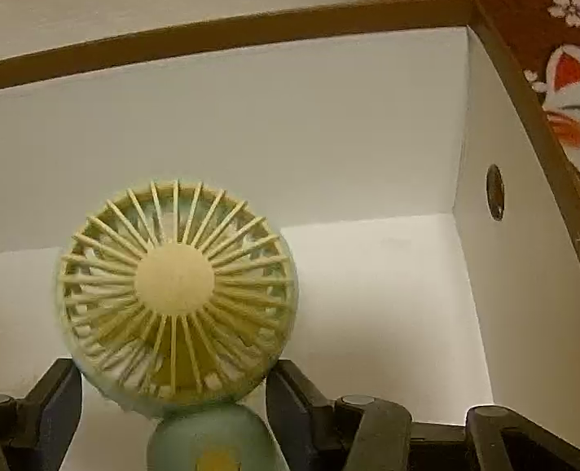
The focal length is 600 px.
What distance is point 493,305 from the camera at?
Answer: Approx. 0.231 m
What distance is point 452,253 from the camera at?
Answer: Approx. 0.275 m
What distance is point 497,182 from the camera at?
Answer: Approx. 0.211 m
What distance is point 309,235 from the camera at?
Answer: Approx. 0.289 m
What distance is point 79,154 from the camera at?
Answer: Approx. 0.250 m
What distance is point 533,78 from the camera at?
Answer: Approx. 0.222 m
